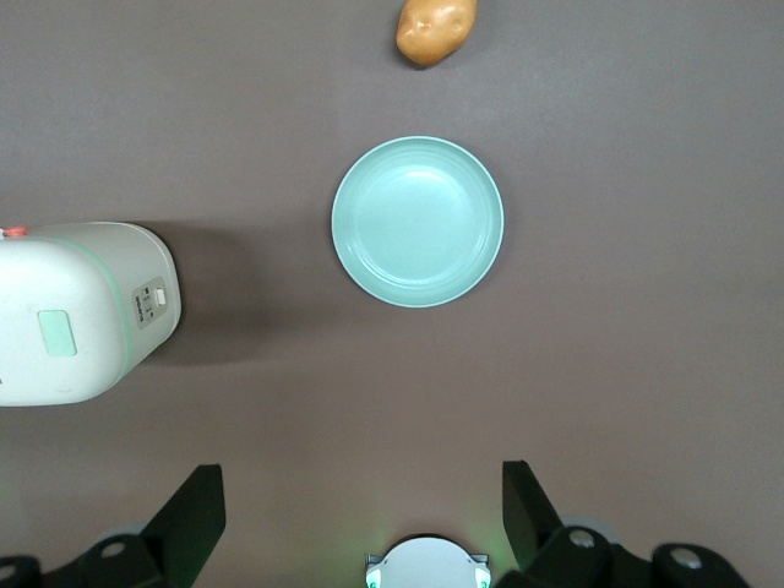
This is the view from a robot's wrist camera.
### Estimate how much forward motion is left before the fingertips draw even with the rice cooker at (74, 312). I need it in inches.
Approximately 10.4 in

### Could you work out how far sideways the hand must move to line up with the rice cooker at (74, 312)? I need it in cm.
28.1 cm left

